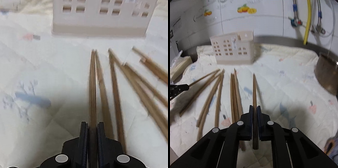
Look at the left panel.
measured distance the beige utensil holder at pixel (102,1) to the wooden chopstick at pixel (91,85): 5.5 in.
the surface at (167,126)-the beige utensil holder at pixel (102,1) closer to camera: The surface at (167,126).
the wooden chopstick at pixel (91,85) z-depth: 8.1 in.
the surface at (43,151) distance from the surface at (71,19): 8.3 in.
farther one between the surface at (43,151) and the surface at (82,85): The surface at (82,85).
